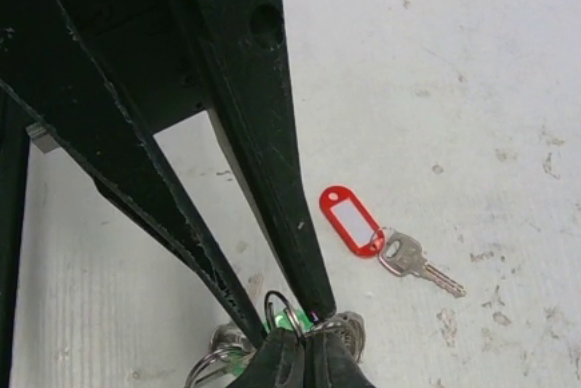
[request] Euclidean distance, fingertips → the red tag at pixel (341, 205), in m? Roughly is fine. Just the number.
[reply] 0.20
